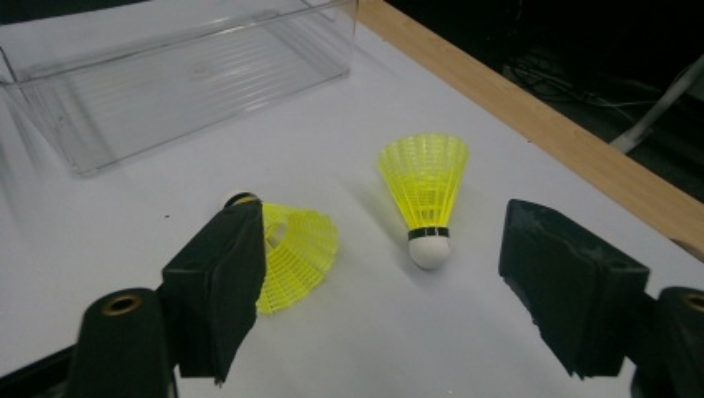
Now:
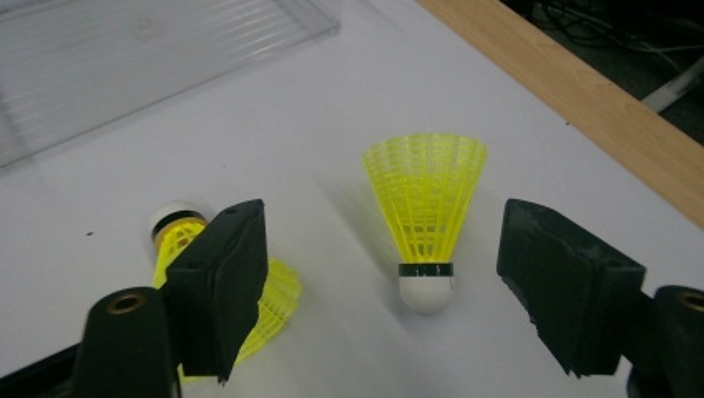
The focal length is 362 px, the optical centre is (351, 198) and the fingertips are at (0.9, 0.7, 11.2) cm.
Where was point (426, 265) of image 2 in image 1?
[428, 228]
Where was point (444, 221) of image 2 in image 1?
[440, 196]
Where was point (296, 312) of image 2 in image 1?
[332, 267]
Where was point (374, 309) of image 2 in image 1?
[390, 269]
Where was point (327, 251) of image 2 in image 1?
[352, 228]
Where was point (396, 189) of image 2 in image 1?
[404, 175]
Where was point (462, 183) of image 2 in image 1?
[452, 169]
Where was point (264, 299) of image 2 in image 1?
[306, 258]
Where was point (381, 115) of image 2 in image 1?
[385, 134]
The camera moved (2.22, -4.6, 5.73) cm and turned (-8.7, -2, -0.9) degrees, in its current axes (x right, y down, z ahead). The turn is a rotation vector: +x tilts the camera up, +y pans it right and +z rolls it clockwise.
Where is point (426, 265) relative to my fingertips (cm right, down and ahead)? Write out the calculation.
Same point in image 1: (428, 228)
Lens distortion: small
Without the rotation = (428, 228) rotated by (8.7, 2, 0.9) degrees = (441, 174)
Shift in y = 174 - 265 = -91 px
Pixels from centre = 174 - 198 = -24 px
Depth = (focal length * move down - pixels from centre * move ahead) / shift = (362 * (-4.6) - (-24) * 5.73) / (-91) = (-1665.2 - (-137.52)) / (-91) = -1527.68 / (-91) = 16.8 cm
Right of the camera = (x - centre x) * depth / focal length = (426 - 351) * 16.8 / 362 = 3.5 cm
Down from the camera = (y - centre y) * depth / focal length = (265 - 198) * 16.8 / 362 = 3.1 cm
From the fingertips = (right, down, depth) - fingertips = (3.5, 3.1, 16.8) - (0.9, 0.7, 11.2) = (2.6, 2.4, 5.6) cm
Between the fingers? no
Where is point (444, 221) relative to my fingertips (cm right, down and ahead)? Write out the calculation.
Same point in image 1: (440, 196)
Lens distortion: small
Without the rotation = (440, 196) rotated by (8.7, 2, 0.9) degrees = (455, 142)
Shift in y = 142 - 221 = -79 px
Pixels from centre = 142 - 198 = -56 px
Depth = (focal length * move down - pixels from centre * move ahead) / shift = (362 * (-4.6) - (-56) * 5.73) / (-79) = (-1665.2 - (-320.88)) / (-79) = -1344.32 / (-79) = 17.0 cm
Right of the camera = (x - centre x) * depth / focal length = (444 - 351) * 17.0 / 362 = 4.4 cm
Down from the camera = (y - centre y) * depth / focal length = (221 - 198) * 17.0 / 362 = 1.1 cm
From the fingertips = (right, down, depth) - fingertips = (4.4, 1.1, 17.0) - (0.9, 0.7, 11.2) = (3.5, 0.4, 5.8) cm
Between the fingers? no
